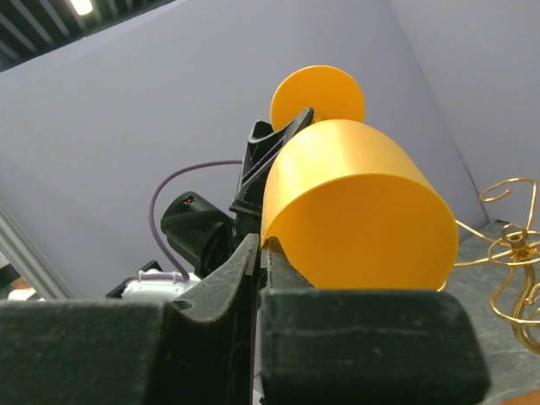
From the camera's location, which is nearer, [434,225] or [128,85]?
[434,225]

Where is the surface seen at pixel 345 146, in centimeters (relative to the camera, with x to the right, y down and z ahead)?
(3.2, -2.4, 14.3)

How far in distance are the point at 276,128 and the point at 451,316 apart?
251 millimetres

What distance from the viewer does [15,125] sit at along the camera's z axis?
710 mm

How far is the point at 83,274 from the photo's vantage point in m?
0.77

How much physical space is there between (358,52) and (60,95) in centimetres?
69.0

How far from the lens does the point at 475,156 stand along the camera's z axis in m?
0.88

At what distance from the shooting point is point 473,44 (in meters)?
0.70

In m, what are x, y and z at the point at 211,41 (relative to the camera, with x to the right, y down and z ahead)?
(-0.134, -0.366, 0.766)

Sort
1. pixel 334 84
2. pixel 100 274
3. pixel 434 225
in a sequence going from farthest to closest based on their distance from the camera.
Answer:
pixel 100 274 → pixel 334 84 → pixel 434 225

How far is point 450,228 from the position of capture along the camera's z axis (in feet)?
0.44

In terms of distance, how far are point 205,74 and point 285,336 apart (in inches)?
32.05

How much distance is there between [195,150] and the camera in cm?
78.5

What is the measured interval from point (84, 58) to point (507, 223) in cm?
112.2

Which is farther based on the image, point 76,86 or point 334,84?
point 76,86

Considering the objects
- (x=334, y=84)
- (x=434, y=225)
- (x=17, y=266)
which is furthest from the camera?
(x=17, y=266)

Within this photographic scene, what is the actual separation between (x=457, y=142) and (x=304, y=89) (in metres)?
0.82

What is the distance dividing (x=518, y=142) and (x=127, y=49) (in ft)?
2.92

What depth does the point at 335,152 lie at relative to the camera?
14.0 cm

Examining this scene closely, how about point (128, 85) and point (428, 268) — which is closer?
point (428, 268)

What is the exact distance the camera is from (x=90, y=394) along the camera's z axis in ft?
0.09

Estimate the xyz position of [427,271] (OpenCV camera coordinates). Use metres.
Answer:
(0.070, 0.031, 0.148)

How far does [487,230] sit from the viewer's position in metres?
0.91
